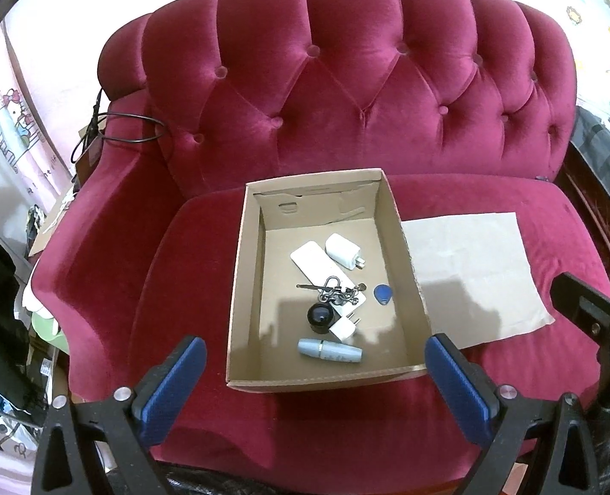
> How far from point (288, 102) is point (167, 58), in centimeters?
29.9 centimeters
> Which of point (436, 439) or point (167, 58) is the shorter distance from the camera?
Point (436, 439)
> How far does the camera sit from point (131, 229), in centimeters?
45.2 centimeters
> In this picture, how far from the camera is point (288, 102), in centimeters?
48.2 centimeters
